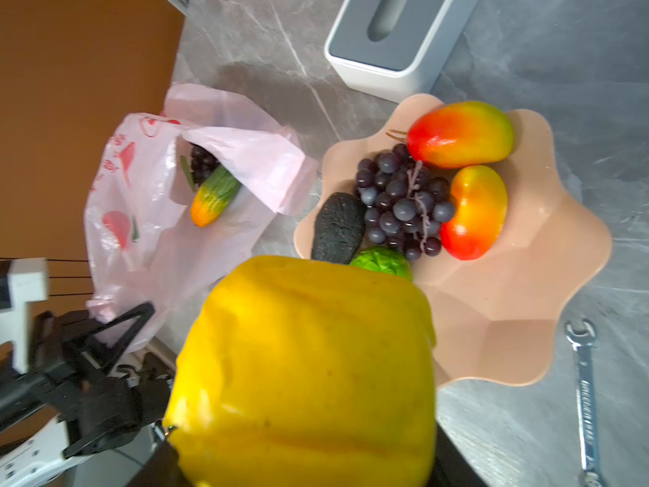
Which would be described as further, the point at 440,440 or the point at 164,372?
the point at 164,372

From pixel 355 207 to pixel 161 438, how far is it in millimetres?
237

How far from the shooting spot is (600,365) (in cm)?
23.6

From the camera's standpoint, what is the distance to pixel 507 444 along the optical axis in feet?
0.856

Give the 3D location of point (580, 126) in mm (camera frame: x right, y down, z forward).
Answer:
(233, -100, 255)

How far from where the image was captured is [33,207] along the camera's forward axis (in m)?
0.509

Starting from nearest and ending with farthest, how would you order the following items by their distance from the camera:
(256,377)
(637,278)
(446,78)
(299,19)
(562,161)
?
1. (256,377)
2. (637,278)
3. (562,161)
4. (446,78)
5. (299,19)

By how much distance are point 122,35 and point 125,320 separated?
600 mm

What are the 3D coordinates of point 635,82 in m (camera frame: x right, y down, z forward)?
(0.264, -0.127, 0.240)

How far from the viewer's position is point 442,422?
0.088 metres

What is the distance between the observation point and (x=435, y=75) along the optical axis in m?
0.311

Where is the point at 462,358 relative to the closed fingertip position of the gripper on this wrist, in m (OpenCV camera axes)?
(0.122, 0.044, 0.148)

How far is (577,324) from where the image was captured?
0.245 m

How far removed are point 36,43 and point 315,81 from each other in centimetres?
51.7

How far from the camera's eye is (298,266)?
83 mm

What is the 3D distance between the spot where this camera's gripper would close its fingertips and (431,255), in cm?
20.7

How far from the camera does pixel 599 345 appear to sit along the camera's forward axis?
9.34 inches

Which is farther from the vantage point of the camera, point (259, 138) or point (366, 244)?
point (366, 244)

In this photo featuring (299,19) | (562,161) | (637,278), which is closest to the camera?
(637,278)

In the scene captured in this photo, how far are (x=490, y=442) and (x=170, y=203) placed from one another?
35.9 cm

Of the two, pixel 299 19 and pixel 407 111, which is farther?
pixel 299 19

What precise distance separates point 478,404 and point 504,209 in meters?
0.178

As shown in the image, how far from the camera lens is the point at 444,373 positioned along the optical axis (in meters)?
0.244

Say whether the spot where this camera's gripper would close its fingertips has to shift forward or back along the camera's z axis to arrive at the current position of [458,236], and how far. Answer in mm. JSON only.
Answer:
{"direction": "forward", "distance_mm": 151}

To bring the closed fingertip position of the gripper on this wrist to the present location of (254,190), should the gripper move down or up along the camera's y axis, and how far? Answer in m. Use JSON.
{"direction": "up", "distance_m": 0.095}

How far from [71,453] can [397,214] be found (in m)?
0.499

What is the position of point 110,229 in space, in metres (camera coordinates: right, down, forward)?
(-0.295, -0.018, 0.363)
